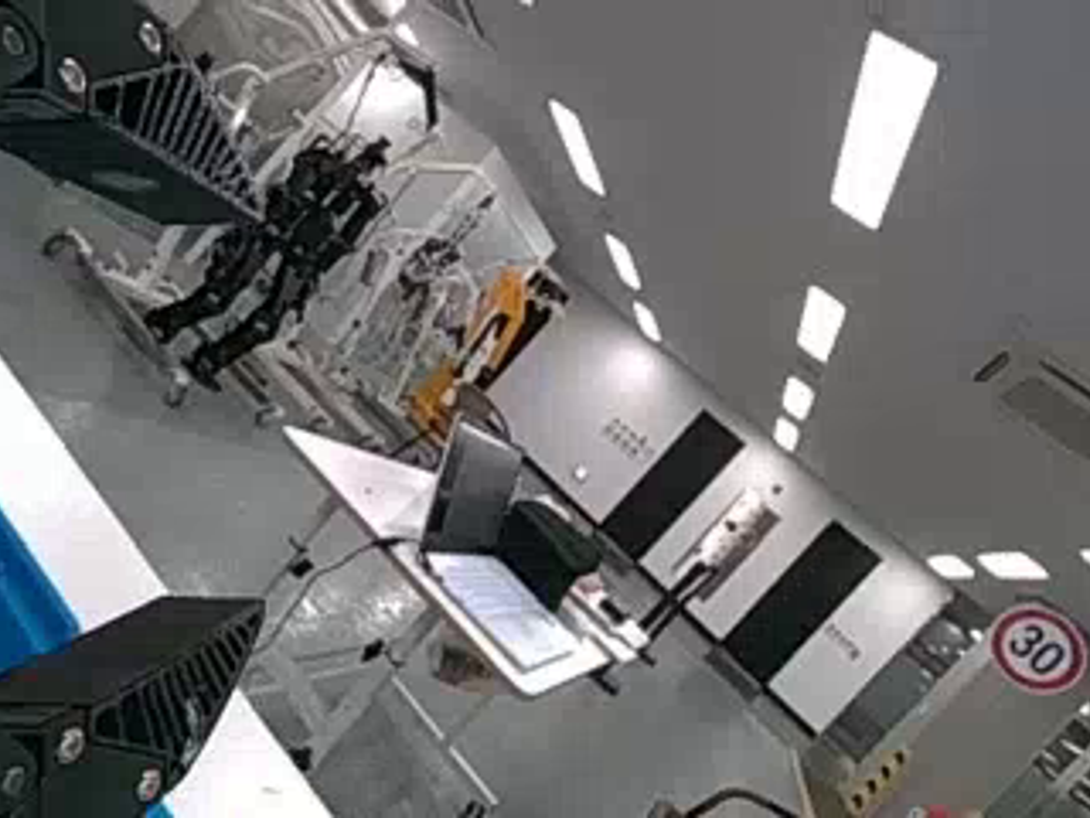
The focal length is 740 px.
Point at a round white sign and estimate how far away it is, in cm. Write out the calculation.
Pixel: (1037, 642)
Edges: (1010, 677), (1066, 621)
Apparent size = √((1066 − 1010)² + (677 − 621)²) = 79 px
Physical size ≈ 43.4 cm
Distance = focal length × physical size ÷ apparent size = 740 × 43.4 ÷ 79 = 406.5 cm
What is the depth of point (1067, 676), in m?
3.965
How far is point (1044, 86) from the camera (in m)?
2.281
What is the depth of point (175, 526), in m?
2.262
